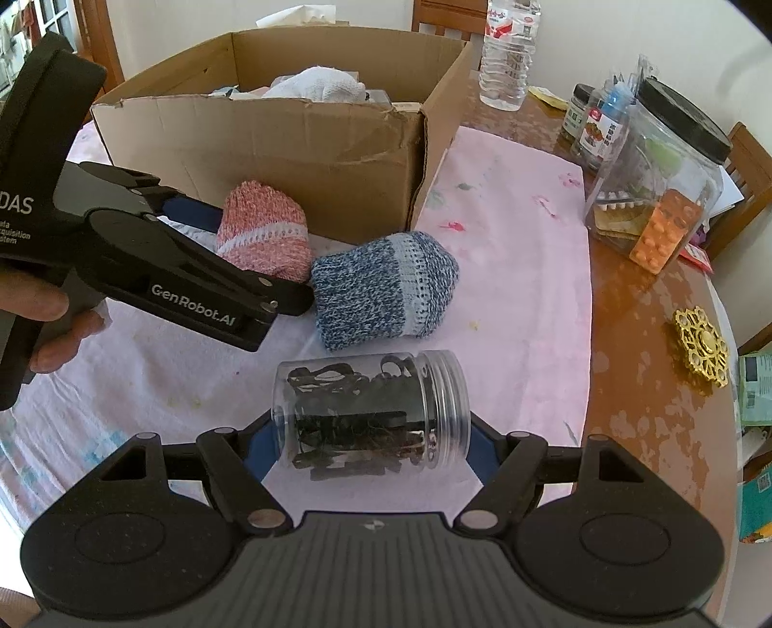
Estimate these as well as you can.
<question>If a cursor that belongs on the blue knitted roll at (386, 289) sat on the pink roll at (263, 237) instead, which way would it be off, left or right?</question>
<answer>left</answer>
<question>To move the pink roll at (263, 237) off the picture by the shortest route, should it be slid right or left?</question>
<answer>left</answer>
